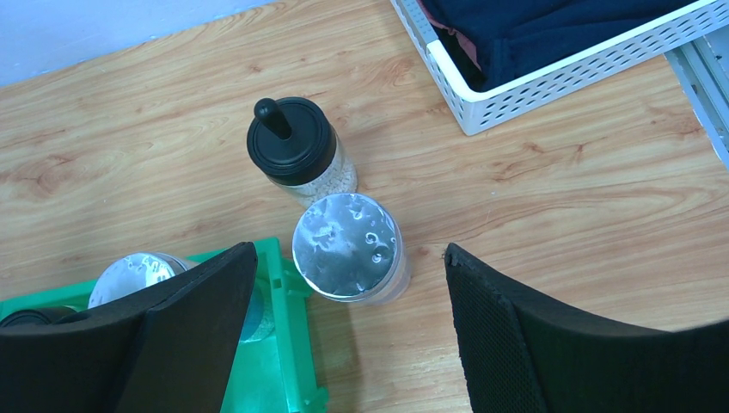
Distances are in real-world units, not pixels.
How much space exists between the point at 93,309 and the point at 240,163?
321mm

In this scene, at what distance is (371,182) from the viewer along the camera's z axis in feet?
1.180

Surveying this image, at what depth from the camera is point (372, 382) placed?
311 mm

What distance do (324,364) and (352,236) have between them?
180 mm

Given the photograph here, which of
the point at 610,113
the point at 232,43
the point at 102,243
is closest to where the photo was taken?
the point at 610,113

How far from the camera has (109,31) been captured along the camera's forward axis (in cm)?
44.1

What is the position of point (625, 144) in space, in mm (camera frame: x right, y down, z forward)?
(236, -54, 327)

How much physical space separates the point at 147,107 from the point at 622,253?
51.2cm

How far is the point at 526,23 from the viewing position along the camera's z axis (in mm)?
287

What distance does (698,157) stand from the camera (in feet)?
1.029

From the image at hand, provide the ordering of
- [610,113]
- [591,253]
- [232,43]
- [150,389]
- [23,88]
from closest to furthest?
[150,389], [591,253], [610,113], [232,43], [23,88]

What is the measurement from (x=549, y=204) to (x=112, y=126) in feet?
1.591

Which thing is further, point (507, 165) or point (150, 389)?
point (507, 165)

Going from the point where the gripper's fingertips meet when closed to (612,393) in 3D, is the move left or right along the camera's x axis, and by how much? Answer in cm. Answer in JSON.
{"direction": "right", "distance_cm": 4.2}

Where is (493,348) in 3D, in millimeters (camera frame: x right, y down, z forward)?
(33, 36, 92)

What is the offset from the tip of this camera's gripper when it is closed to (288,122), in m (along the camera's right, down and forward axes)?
(-0.043, -0.075, 0.100)

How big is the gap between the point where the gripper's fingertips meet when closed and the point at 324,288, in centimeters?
4.8

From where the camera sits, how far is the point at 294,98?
270 millimetres

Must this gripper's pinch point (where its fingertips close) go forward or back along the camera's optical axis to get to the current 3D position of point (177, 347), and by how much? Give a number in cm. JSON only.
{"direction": "back", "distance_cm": 5.8}

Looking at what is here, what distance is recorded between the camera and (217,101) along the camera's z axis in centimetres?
41.9

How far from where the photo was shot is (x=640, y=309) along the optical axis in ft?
0.953

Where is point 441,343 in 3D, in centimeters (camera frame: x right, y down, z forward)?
(6.7, 11.7, 30.9)

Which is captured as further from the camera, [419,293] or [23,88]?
[23,88]

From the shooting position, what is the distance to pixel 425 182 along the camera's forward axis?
0.350m

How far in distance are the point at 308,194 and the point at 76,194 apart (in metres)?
0.307

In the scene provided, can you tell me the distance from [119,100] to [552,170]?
1.603ft
